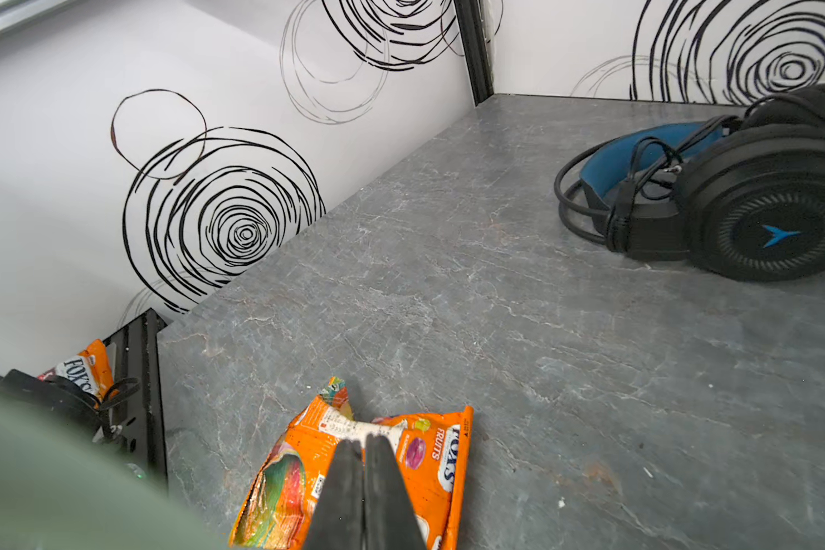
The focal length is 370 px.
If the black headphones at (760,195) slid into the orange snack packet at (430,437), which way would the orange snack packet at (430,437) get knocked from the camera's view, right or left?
Left.
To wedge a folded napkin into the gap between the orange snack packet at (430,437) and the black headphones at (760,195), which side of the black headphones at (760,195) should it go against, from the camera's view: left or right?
Left.
